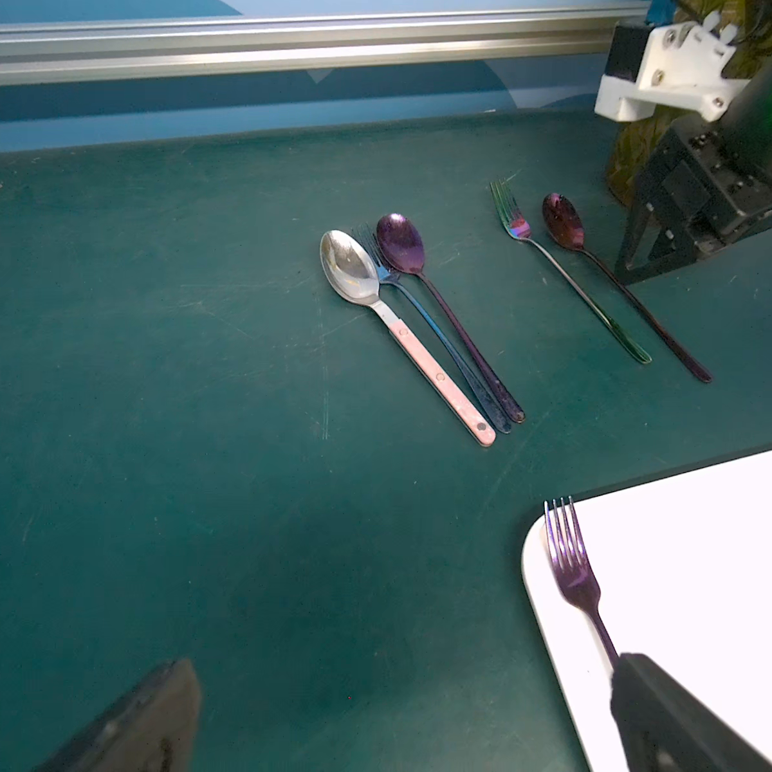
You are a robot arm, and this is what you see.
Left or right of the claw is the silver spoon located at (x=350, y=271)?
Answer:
Left
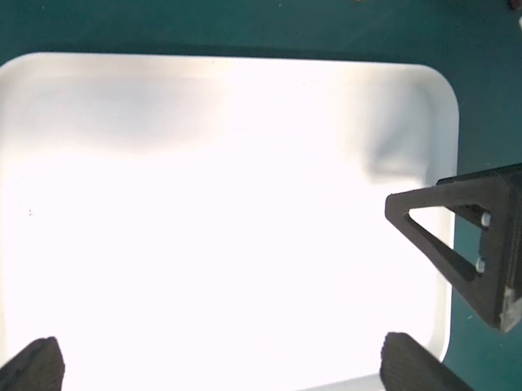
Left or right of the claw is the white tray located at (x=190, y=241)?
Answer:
Left
